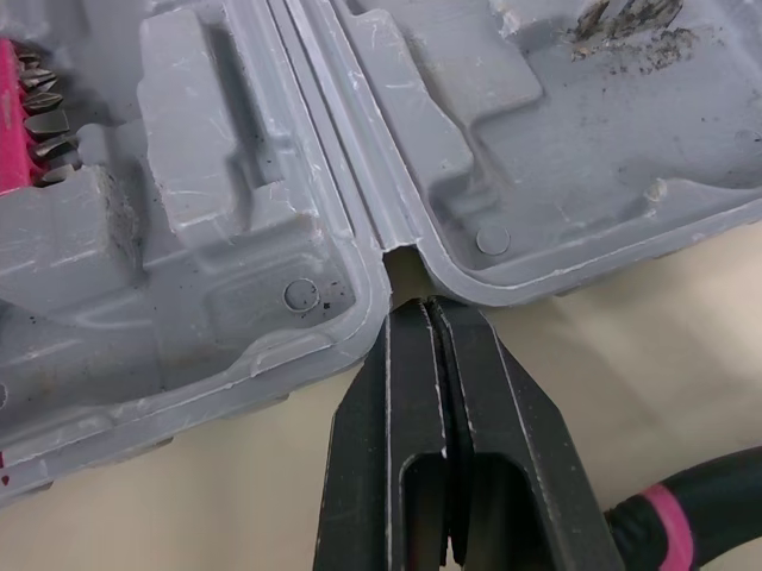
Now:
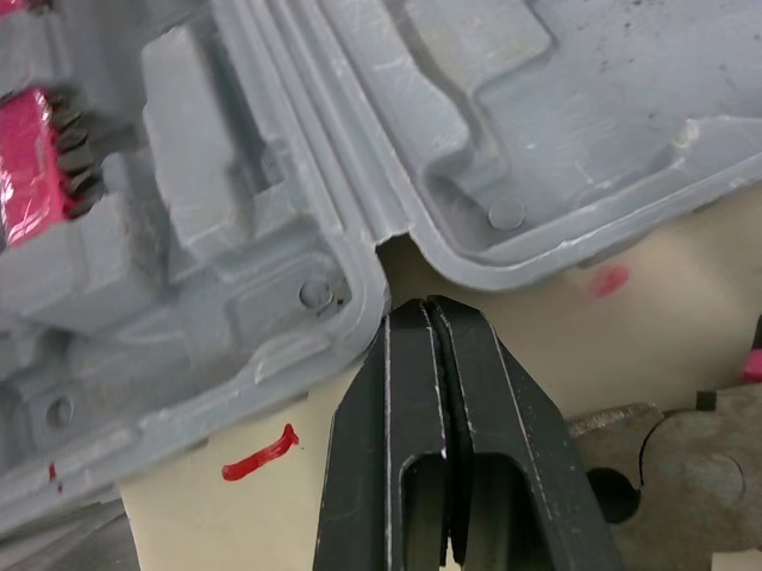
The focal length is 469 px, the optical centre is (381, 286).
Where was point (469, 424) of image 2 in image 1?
on the gripper
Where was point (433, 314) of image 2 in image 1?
on the gripper
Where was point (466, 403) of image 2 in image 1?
on the gripper
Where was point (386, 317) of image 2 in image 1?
on the gripper
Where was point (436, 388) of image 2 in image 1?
on the gripper
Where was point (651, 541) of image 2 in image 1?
out of view
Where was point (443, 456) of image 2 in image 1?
on the gripper
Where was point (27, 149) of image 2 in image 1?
out of view
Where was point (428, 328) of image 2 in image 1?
on the gripper
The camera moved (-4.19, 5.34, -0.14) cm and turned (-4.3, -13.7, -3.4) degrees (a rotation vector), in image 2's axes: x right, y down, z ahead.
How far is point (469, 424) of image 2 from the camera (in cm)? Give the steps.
Same point in image 1: it moves with the camera, so can't triangulate
Estimated depth: about 6.0 cm
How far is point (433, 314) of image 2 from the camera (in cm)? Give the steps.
Same point in image 1: it moves with the camera, so can't triangulate
Estimated depth: about 8.8 cm
